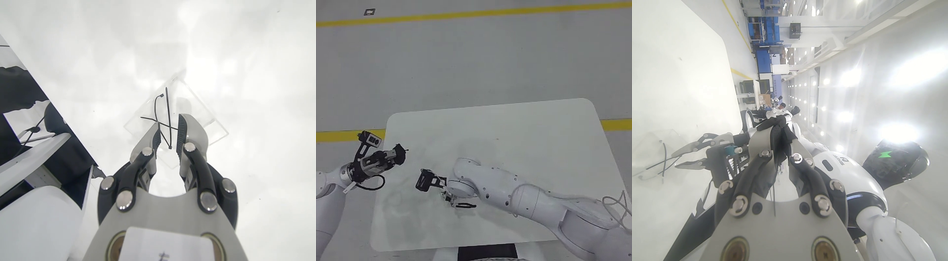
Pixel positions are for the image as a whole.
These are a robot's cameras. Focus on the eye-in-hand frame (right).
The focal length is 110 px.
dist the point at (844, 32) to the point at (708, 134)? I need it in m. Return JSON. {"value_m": 5.82}
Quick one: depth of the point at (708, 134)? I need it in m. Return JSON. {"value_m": 0.24}
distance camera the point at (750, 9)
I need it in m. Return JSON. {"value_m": 3.69}
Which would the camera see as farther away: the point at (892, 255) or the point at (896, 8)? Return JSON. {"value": "point at (896, 8)"}
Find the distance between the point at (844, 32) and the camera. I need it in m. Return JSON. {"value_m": 4.09}
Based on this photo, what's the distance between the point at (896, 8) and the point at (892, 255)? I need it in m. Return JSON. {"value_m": 4.88}
